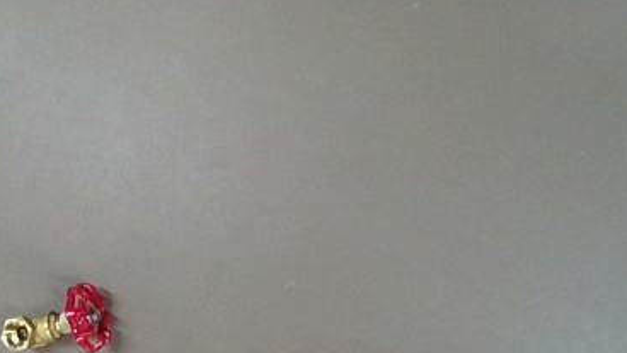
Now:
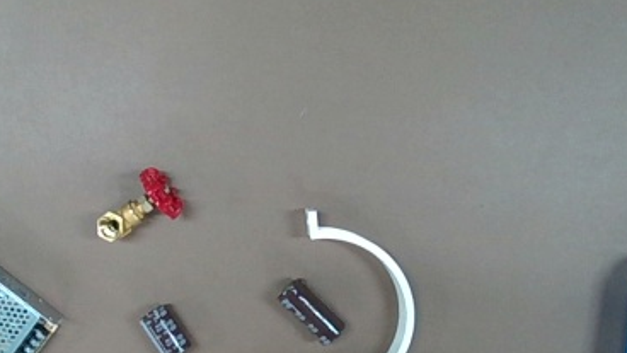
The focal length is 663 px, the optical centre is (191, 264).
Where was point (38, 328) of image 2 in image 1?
out of view
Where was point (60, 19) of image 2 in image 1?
[56, 80]
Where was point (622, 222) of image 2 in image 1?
out of view
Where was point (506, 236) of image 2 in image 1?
out of view
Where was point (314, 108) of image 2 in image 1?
[306, 283]
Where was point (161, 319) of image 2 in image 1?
out of view
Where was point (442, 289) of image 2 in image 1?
out of view
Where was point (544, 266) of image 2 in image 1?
out of view
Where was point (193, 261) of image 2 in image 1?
out of view
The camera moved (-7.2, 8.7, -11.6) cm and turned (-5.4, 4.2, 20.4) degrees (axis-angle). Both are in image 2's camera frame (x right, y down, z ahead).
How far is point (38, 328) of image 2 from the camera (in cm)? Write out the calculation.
Same point in image 1: out of view, so can't triangulate
Depth ≈ 62.0 cm
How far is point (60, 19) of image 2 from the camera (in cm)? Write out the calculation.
Same point in image 1: (56, 80)
Lens distortion: small
Without the rotation = (56, 80) rotated by (5.4, -4.2, -20.4) degrees = (-69, 78)
Parallax in x = -69 - 60 = -129 px
Pixels from centre = -69 - 191 = -260 px
Depth = (focal length * move right - pixels from centre * move ahead) / parallax = (663 * (-7.2) - (-260) * (-11.6)) / (-129) = (-4773.6 - 3016) / (-129) = -7789.6 / (-129) = 60.4 cm
